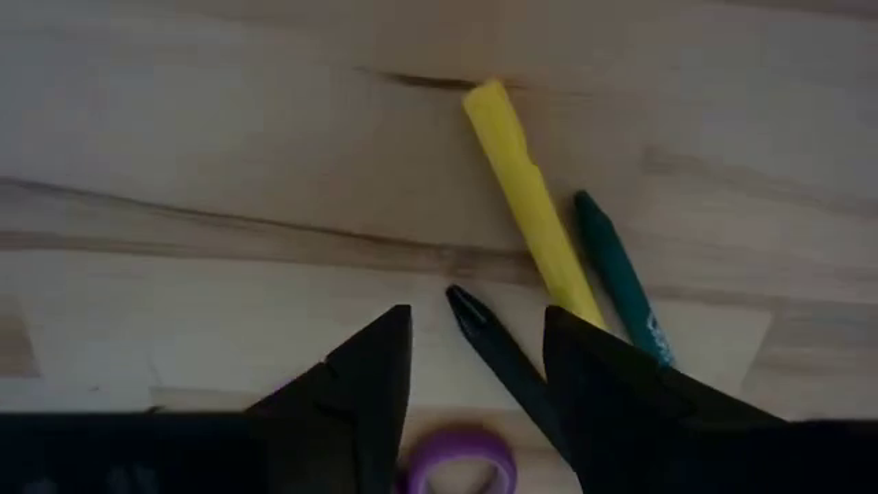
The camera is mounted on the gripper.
Q: From which side of the photo should a sideways-moving cover start so that the dark green crayon at x=620, y=275 stays visible longer than the purple scissors handle, right or left?
A: left
Q: If x-coordinates increased from the right edge toward the left edge, would the purple scissors handle have a higher x-coordinate than the dark green crayon at x=620, y=275?
A: yes
